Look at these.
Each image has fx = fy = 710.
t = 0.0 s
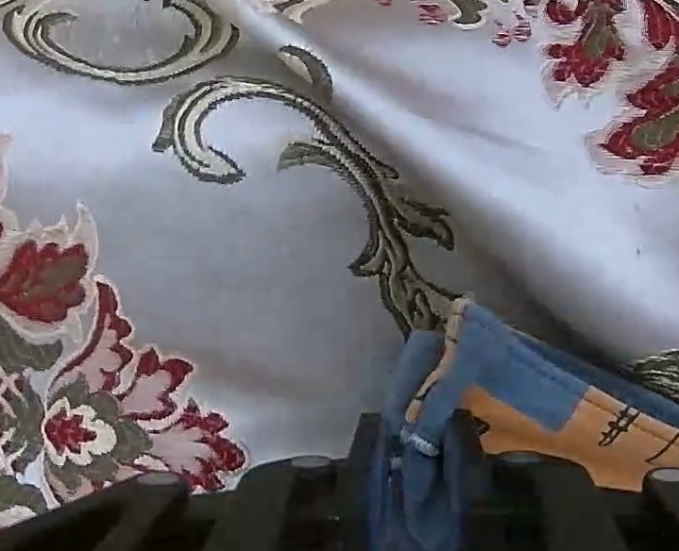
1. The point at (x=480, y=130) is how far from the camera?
16.1 centimetres
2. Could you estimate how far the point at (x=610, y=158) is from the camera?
16.3 centimetres
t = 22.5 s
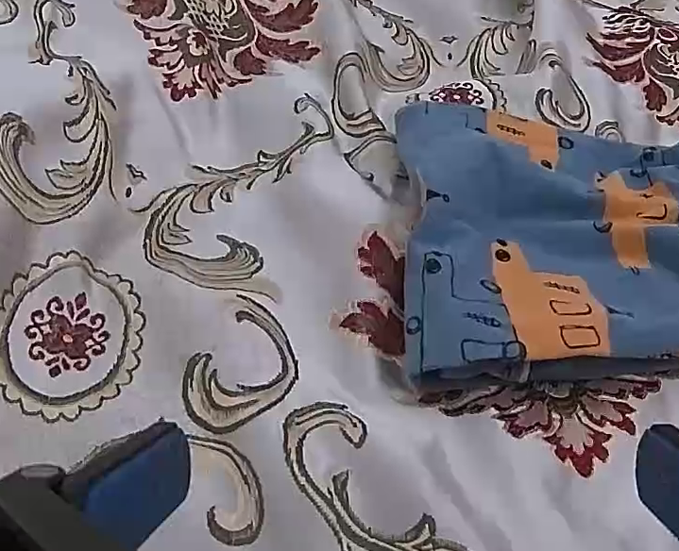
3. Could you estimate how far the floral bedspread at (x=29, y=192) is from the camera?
28.5 centimetres
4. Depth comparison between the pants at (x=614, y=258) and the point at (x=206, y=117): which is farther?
the point at (x=206, y=117)
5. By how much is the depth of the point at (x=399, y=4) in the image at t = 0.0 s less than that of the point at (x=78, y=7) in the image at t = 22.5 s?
21.1 centimetres
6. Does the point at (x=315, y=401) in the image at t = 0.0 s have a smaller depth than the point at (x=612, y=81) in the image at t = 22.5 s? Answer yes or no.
yes
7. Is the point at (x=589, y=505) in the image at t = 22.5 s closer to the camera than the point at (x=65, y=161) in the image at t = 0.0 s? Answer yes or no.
no
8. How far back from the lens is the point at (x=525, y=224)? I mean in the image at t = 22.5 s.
31.3 centimetres
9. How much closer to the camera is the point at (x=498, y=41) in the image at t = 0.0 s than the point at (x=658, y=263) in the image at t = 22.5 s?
11.6 centimetres
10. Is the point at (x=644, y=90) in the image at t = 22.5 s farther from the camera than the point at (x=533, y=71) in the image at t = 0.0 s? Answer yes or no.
yes
